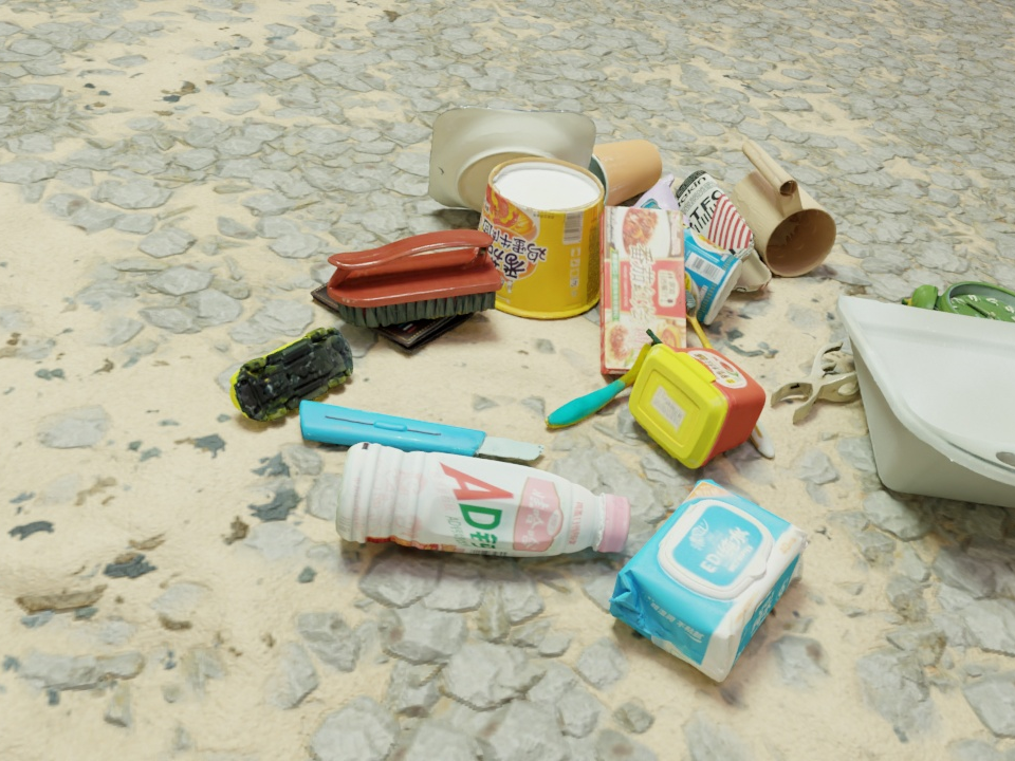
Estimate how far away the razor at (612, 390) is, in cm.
81.7
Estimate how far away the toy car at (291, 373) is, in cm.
76.6
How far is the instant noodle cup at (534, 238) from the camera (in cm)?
93.0
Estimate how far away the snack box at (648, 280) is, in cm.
87.3
